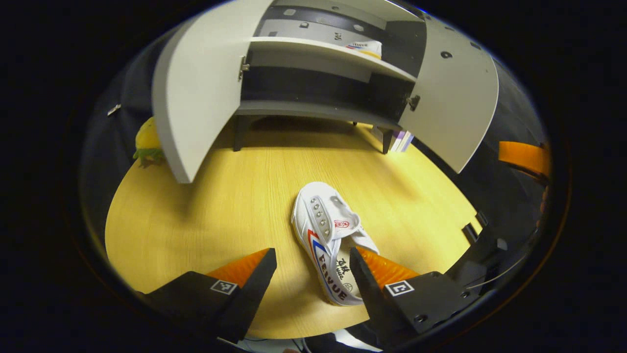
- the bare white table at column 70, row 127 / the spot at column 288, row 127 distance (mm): Can't see any bare white table.
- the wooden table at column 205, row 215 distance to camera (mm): 201
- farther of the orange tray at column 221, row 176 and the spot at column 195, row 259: No orange tray in view.
